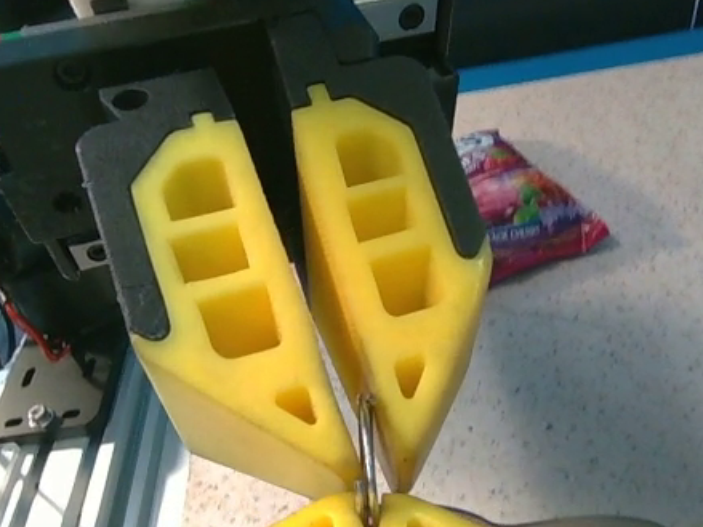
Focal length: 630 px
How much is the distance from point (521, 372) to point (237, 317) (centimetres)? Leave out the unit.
27.6
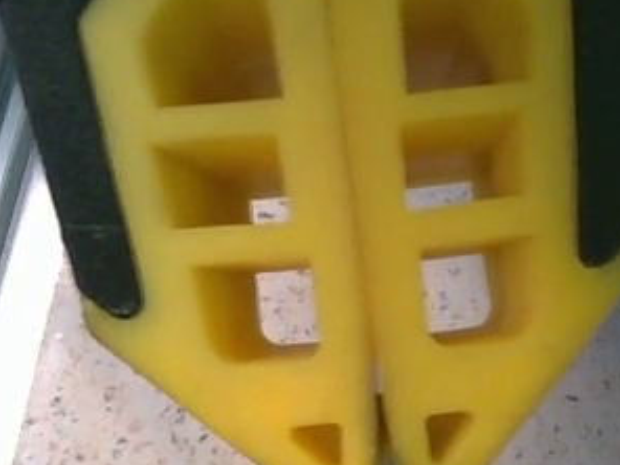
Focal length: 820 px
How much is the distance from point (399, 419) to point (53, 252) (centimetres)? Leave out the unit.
24.2
